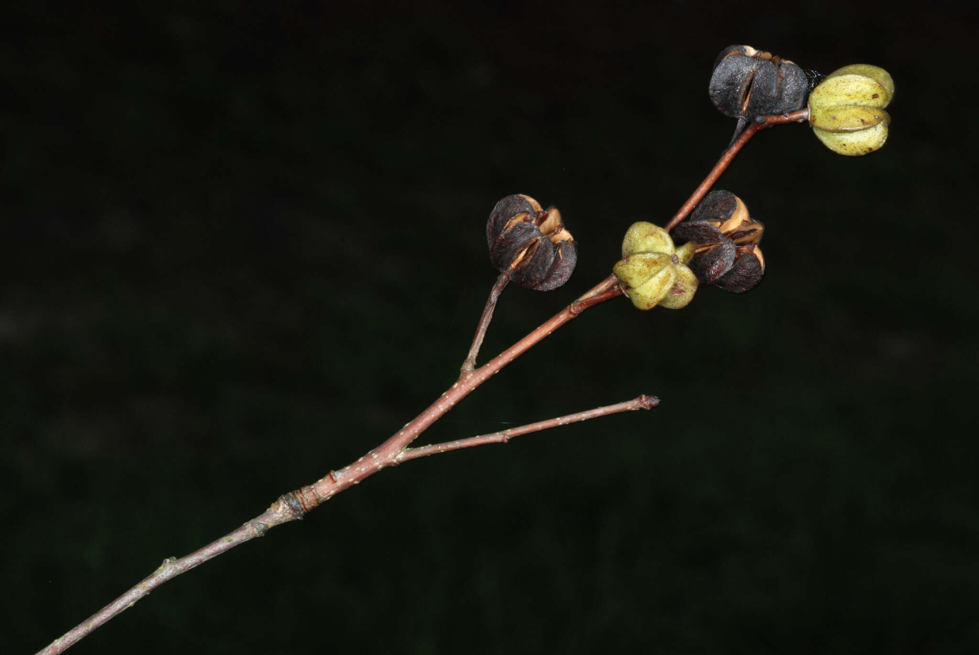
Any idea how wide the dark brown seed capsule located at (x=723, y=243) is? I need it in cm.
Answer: For the dark brown seed capsule located at (x=723, y=243), the width is 1.2 centimeters.
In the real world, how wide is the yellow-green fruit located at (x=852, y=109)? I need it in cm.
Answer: Width-wise, the yellow-green fruit located at (x=852, y=109) comes in at 1.0 centimeters.
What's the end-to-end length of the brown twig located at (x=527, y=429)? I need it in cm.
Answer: The longest side of the brown twig located at (x=527, y=429) is approximately 2.9 centimeters.
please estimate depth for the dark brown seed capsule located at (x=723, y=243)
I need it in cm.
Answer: The photo places the dark brown seed capsule located at (x=723, y=243) at a depth of 11.9 centimeters.
